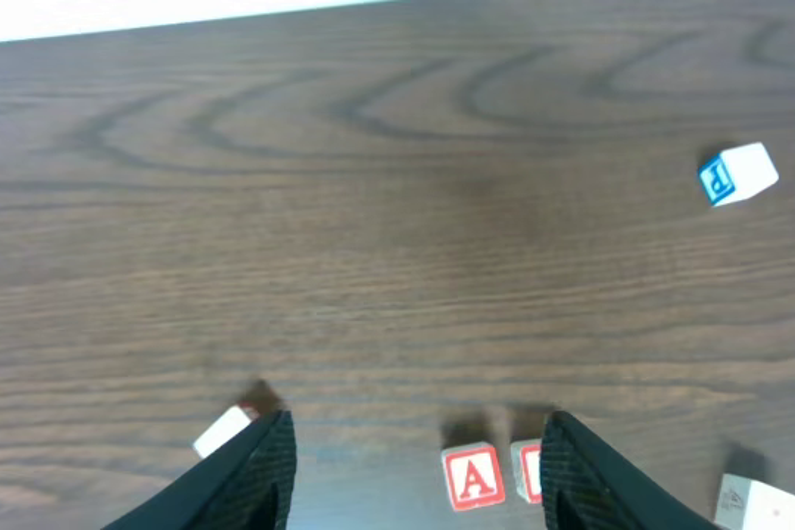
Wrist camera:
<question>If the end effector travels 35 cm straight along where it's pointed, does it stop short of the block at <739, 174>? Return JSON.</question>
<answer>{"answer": false}</answer>
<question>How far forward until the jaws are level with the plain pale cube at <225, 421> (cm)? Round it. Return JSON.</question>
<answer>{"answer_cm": 14}</answer>
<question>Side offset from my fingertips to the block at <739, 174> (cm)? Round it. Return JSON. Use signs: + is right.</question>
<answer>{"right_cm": 22}</answer>
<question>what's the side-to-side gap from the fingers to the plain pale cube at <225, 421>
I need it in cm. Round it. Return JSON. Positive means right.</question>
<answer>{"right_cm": -11}</answer>
